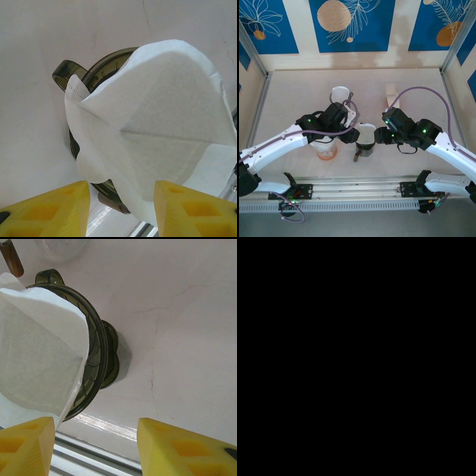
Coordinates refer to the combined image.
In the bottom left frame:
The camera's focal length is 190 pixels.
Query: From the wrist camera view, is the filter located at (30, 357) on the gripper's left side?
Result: Yes.
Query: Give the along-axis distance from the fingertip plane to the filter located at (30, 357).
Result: 7.7cm.
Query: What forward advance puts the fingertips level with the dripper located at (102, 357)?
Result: 4.7cm.
